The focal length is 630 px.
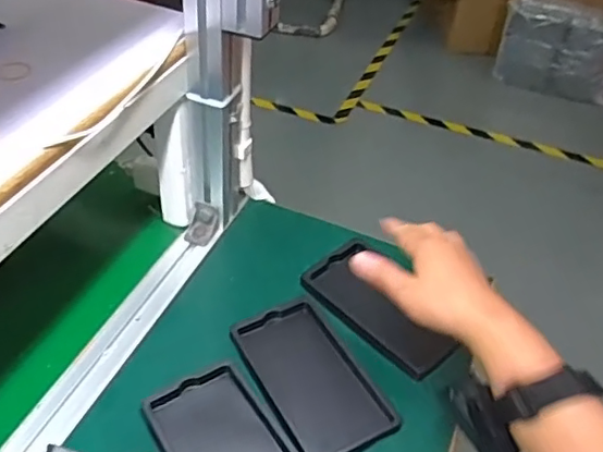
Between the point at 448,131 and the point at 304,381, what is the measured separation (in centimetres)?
172.9

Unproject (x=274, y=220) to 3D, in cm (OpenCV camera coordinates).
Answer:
(-3.2, -0.7, 74.9)

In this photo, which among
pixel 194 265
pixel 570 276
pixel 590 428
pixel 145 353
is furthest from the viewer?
pixel 570 276

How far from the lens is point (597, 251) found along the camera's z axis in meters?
1.969

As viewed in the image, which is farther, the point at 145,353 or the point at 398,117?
the point at 398,117

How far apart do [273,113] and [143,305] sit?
1640mm

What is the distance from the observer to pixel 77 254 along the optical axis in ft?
2.400

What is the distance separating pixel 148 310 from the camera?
0.632 metres

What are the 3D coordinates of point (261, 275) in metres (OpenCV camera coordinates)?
(-0.044, 0.052, 0.685)

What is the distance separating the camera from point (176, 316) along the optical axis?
2.066 feet

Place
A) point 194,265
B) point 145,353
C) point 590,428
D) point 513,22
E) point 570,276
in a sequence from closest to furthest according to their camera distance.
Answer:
point 590,428 < point 145,353 < point 194,265 < point 570,276 < point 513,22

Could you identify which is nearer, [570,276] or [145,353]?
[145,353]

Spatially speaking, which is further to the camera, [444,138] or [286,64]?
[286,64]

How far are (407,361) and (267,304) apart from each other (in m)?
0.149

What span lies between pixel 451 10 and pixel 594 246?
1054mm

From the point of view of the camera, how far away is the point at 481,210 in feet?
7.027

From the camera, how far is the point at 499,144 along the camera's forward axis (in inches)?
85.10

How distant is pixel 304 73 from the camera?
2.473 metres

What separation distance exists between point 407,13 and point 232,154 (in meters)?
2.285

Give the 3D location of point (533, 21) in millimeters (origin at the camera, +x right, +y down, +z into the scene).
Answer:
(809, -718, 2253)

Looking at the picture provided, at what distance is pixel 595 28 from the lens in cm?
220.2

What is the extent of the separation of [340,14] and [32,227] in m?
2.334

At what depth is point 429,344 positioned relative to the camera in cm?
61.6
